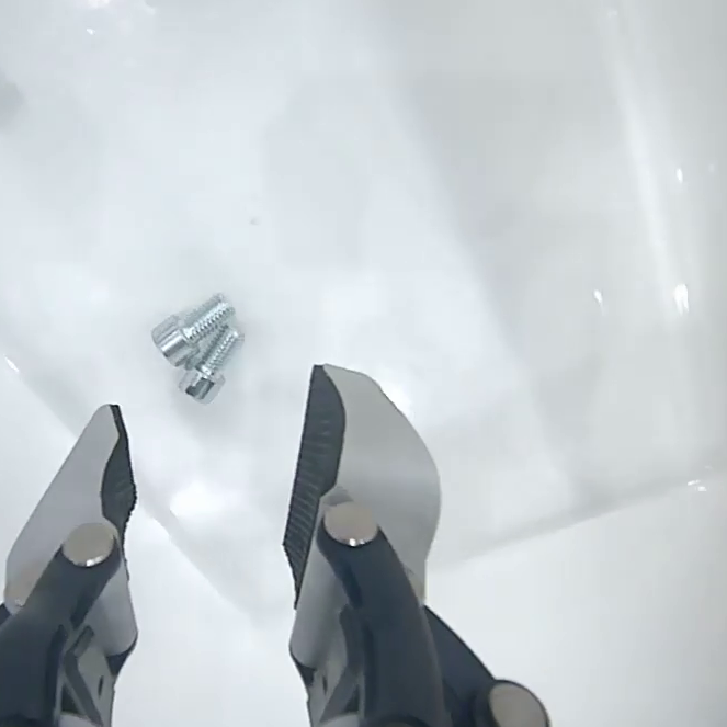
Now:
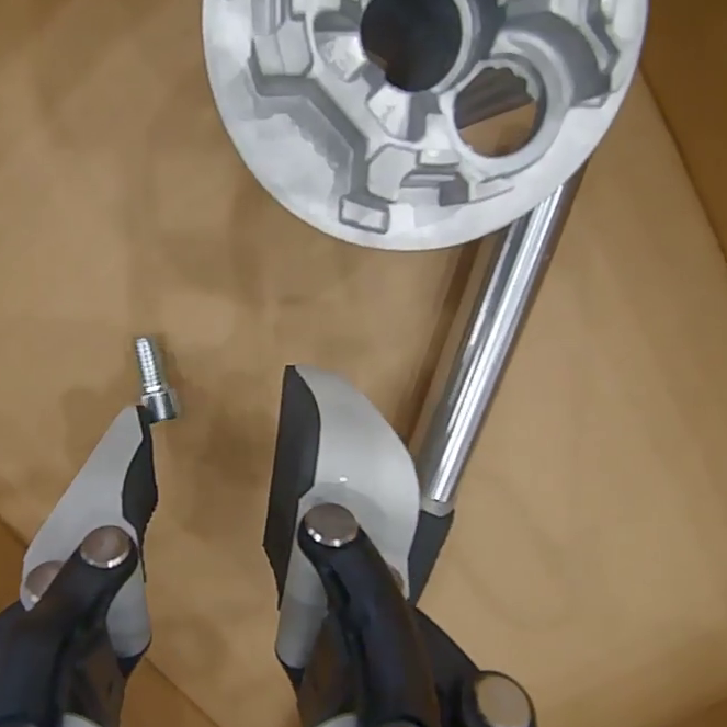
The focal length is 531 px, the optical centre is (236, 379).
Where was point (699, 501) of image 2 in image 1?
out of view
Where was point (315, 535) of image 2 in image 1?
on the gripper
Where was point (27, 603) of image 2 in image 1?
on the gripper
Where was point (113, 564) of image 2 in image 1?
on the gripper
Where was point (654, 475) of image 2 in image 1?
out of view
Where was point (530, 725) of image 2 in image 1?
on the gripper
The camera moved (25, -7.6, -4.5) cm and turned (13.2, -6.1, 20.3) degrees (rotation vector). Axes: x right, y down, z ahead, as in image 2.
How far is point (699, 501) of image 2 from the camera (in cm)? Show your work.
Same point in image 1: out of view, so can't triangulate
Estimated depth ≈ 15.1 cm
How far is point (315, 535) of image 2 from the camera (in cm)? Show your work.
Same point in image 1: it moves with the camera, so can't triangulate
Estimated depth ≈ 8.4 cm
